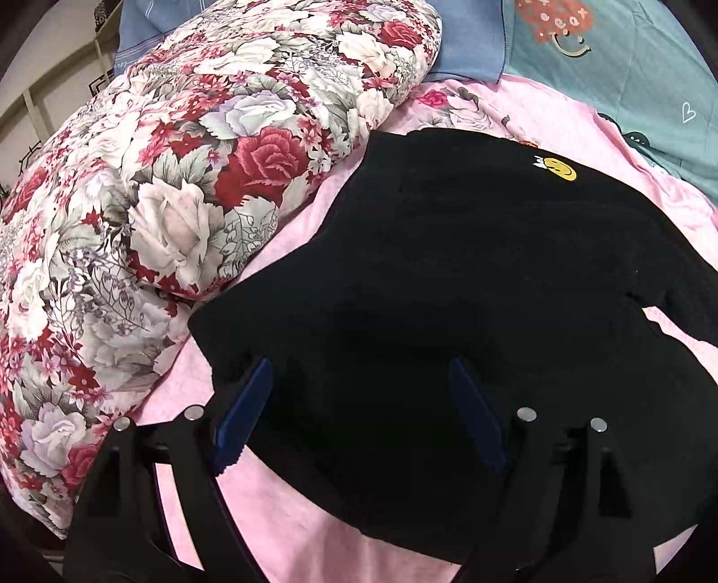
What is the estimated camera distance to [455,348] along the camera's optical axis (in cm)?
13.7

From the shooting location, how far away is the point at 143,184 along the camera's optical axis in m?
0.127

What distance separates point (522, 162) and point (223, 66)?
0.995 ft

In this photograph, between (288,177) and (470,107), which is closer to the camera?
(288,177)

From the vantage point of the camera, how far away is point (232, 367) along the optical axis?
0.140 meters

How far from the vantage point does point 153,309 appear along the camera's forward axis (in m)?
0.140

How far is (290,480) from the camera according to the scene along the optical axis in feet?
0.378

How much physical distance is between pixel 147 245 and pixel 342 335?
0.128 m

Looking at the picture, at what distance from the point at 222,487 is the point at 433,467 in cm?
12.1

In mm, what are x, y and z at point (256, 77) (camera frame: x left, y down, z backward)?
(87, -178, -174)

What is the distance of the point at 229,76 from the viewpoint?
171 mm

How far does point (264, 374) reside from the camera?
0.362ft

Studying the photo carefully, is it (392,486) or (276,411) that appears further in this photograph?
(276,411)

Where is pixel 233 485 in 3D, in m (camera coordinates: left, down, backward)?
(0.073, 0.117, -0.118)

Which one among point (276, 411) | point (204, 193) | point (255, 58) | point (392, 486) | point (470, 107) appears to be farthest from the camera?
point (470, 107)

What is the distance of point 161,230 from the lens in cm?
13.3

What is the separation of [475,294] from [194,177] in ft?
0.619

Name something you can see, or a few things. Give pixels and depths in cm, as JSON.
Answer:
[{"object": "pants", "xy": [449, 278], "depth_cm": 15.6}, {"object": "sheet", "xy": [278, 507], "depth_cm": 11.2}]
